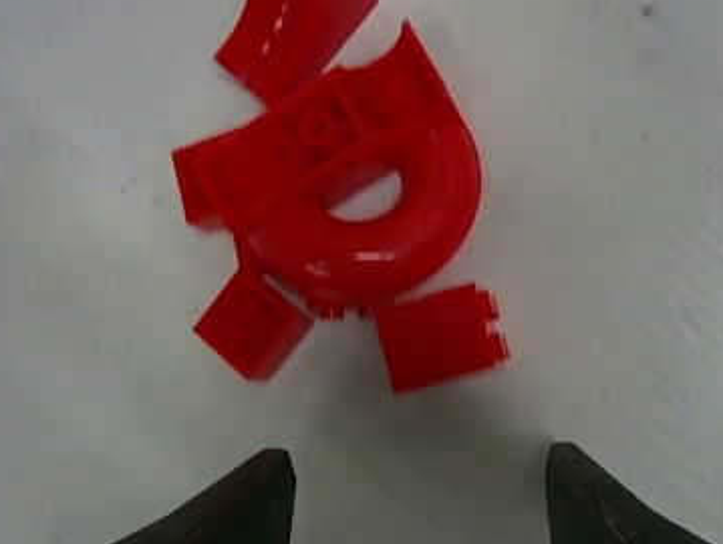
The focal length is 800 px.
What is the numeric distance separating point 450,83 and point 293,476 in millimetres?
83

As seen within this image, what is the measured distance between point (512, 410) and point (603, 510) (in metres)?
0.049

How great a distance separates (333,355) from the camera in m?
0.163

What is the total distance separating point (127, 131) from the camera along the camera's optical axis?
18.4 centimetres

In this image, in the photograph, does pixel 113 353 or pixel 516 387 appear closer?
pixel 516 387

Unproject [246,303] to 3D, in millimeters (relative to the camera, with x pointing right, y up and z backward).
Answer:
(-22, -6, -160)

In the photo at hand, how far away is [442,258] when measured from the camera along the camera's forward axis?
15.2cm

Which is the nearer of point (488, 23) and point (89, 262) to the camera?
point (488, 23)

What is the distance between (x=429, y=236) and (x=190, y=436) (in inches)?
2.63

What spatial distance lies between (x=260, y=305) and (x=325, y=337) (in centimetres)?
1.5

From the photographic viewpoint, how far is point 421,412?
156mm

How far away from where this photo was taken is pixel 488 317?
0.145 m

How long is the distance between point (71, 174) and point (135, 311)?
0.035 meters

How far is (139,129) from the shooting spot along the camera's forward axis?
0.183 metres

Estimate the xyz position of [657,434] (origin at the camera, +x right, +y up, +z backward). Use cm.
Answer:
(5.5, -3.0, -14.2)

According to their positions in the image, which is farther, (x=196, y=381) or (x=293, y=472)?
(x=196, y=381)

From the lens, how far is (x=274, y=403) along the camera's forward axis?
0.165m

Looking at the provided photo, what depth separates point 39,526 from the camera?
178mm

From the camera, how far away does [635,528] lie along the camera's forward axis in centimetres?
9.5

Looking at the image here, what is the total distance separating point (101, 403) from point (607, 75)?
12.5cm

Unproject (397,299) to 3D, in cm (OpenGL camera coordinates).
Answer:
(0.7, -0.5, -15.5)
